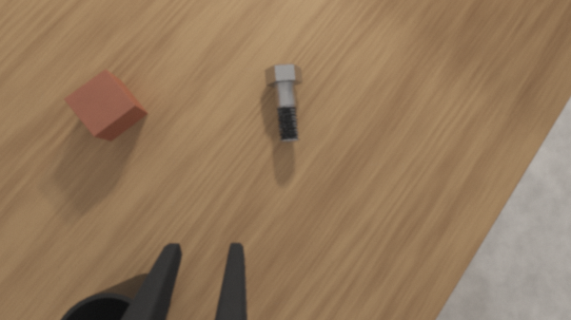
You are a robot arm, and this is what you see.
Operator: Which is the closer one to the gripper tips, the bolt or the spot at <67, 64>?
Robot: bolt
Operator: On which side, left or right, of the fingers is the block?
Robot: left
Operator: How far off are the gripper fingertips from the cup? [centimeters] Number only.
Robot: 28
Operator: How far past the fingertips, in the pointing direction, is the block? [centimeters] Number only.
Robot: 22
